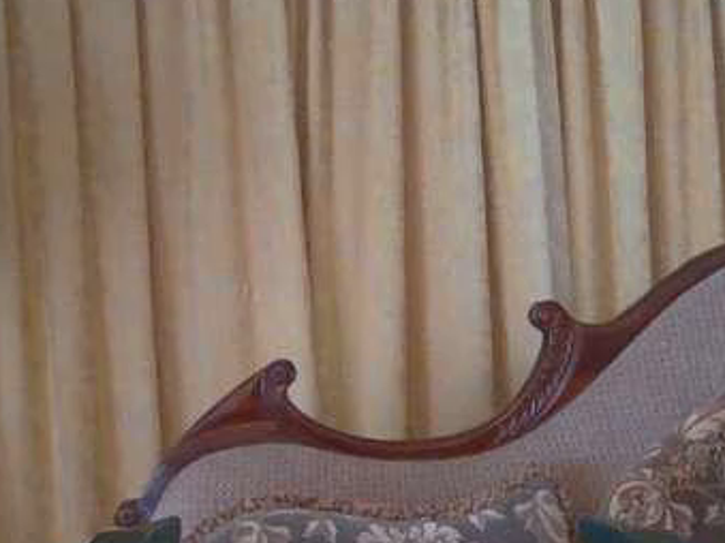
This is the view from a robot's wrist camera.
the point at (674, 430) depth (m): 1.57
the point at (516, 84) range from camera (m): 2.25
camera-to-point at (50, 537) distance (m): 2.14
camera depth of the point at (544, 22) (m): 2.28
